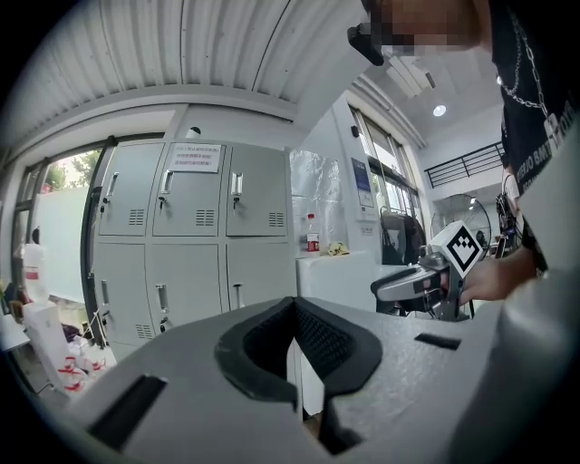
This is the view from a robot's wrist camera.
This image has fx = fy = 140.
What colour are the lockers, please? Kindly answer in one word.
Grey

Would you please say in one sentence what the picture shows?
The picture shows a fisheye view from a gripper in a room with metal lockers, windows and a person standing on the right beside a device with a patterned marker.

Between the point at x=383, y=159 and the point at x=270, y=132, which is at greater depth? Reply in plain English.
the point at x=383, y=159

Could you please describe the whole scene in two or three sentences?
This is a wide-angle indoor view over a gripper with dark, textured jaws, facing a bank of metal lockers with a paper notice stuck on it. On the right, a person in a dark top with a chain stands by a handheld device carrying a black-and-white patterned marker cube. There are windows on both sides, and a bottle with a red label stands near the lockers.

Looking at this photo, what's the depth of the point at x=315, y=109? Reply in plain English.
The camera is 113.0 cm from the point at x=315, y=109.

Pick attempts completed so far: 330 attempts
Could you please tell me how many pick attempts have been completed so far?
330 attempts

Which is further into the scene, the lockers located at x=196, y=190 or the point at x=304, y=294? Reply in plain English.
Probably the point at x=304, y=294.

